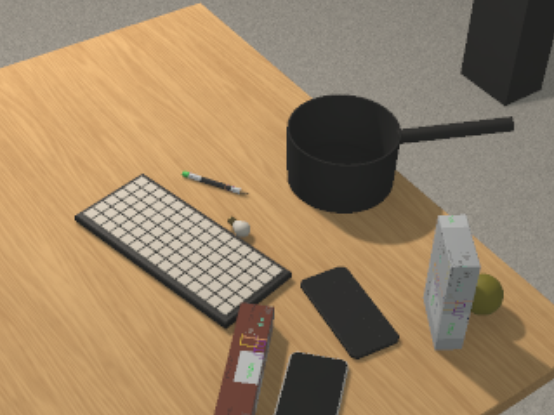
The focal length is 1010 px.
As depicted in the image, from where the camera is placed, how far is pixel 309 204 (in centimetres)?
151.5

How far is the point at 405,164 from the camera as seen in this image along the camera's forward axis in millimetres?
2871

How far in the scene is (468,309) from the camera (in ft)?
4.146

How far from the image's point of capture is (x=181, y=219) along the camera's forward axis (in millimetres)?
1465

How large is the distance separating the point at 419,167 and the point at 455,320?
1.616 metres

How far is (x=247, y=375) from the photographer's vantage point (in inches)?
48.59

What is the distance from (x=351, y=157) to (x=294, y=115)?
127 millimetres

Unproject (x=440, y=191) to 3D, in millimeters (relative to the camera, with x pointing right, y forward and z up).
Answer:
(452, 2787, 44)

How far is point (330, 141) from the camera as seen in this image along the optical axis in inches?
63.78

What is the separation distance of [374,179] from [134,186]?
1.161 feet

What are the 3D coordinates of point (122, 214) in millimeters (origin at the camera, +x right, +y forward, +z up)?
(-221, 1475, -10)

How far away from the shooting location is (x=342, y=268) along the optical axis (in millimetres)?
1412

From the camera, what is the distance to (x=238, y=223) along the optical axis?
57.27 inches

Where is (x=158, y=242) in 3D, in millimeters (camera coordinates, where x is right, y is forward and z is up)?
(-165, 1431, -49)

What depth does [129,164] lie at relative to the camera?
1579 millimetres
